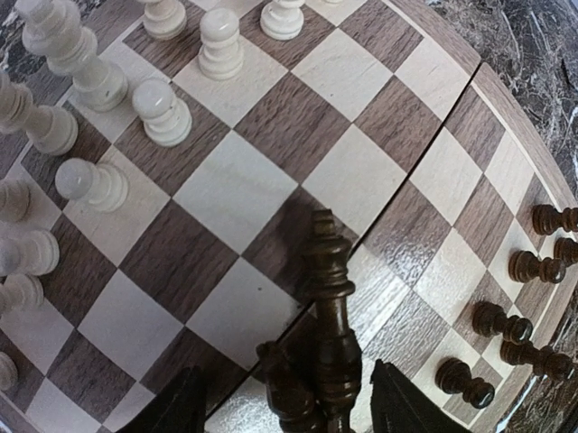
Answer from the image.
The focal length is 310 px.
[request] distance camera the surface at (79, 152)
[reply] 3.7 in from the camera.
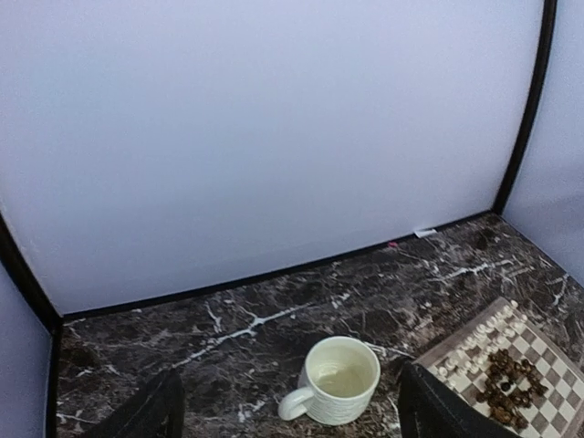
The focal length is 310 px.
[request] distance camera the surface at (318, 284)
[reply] 22.4 in from the camera.
